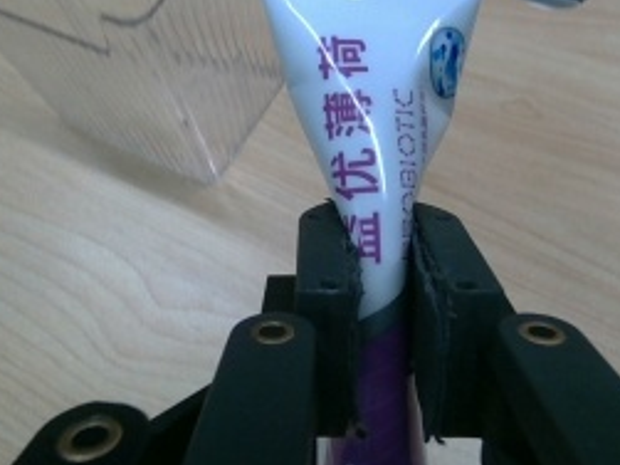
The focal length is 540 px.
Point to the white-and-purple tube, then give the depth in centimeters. (374,127), 8.6 centimeters
